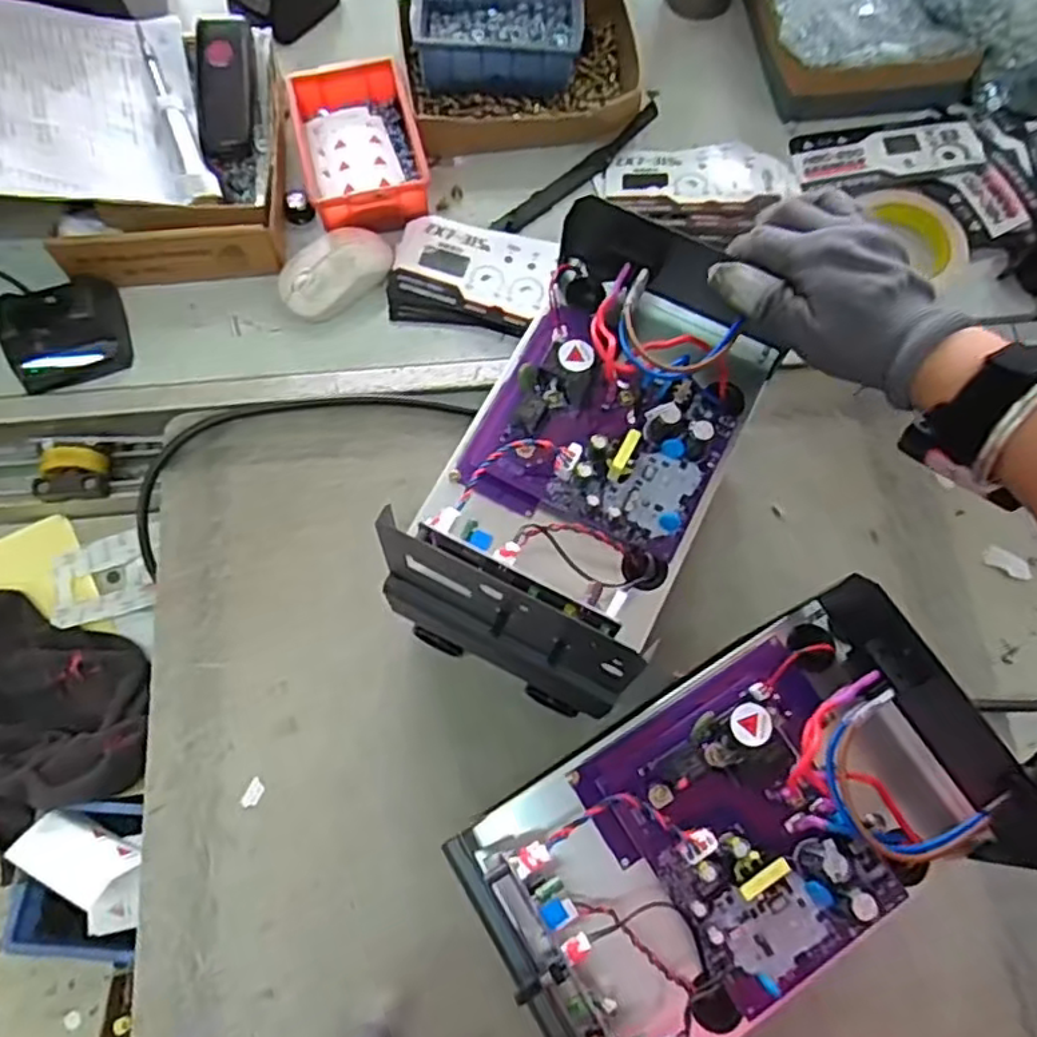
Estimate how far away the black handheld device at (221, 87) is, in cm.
64.7
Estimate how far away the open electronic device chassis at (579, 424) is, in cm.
43.9
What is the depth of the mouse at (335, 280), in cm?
64.0
